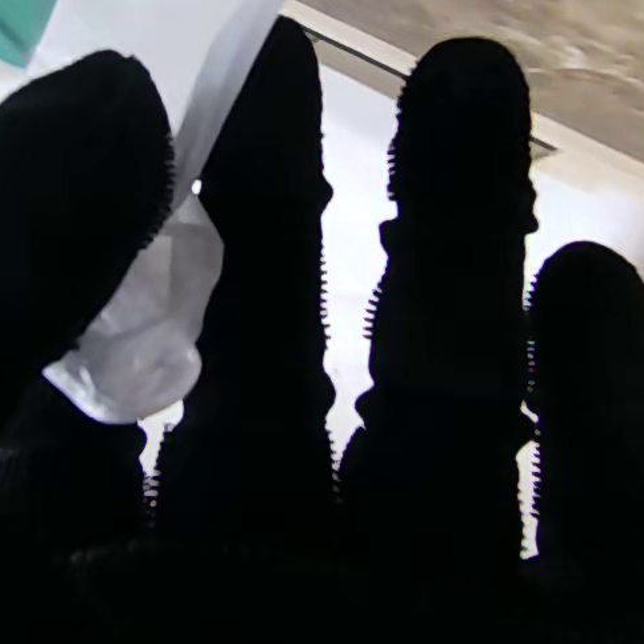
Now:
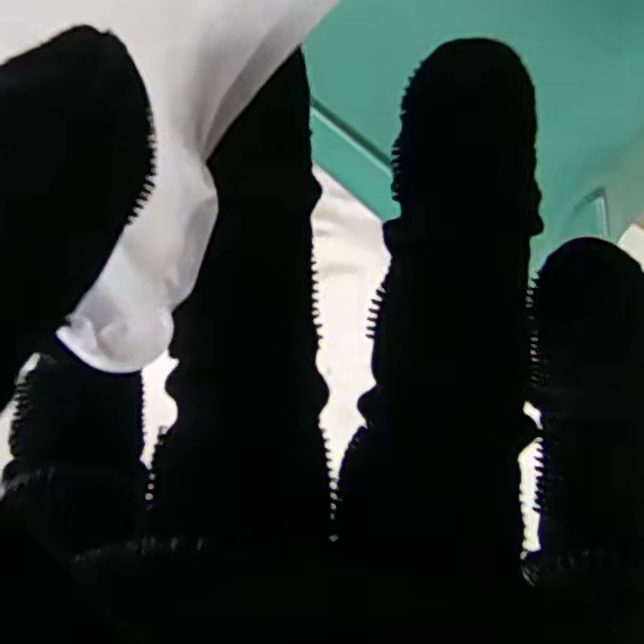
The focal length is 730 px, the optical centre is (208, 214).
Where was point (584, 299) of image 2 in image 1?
on the gripper
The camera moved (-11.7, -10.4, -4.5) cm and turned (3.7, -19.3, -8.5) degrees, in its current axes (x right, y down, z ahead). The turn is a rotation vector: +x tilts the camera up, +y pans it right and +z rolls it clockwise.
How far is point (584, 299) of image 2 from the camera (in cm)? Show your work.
In image 1: it moves with the camera, so can't triangulate
Estimated depth ≈ 11.9 cm
